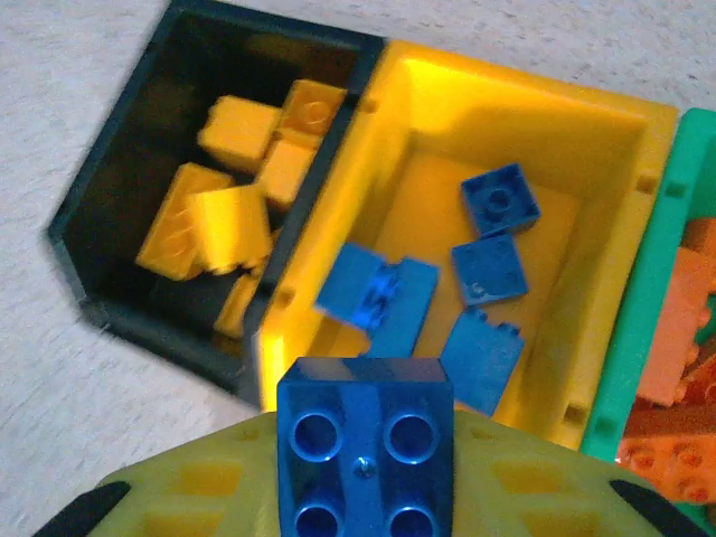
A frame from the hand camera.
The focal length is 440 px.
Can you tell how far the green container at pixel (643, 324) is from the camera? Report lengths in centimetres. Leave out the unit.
14.9
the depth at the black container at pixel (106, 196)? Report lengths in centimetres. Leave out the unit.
21.7
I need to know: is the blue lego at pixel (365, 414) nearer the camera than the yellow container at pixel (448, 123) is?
yes
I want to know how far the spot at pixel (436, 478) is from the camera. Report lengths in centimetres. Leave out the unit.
7.2
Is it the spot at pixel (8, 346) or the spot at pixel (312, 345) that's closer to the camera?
spot at pixel (312, 345)
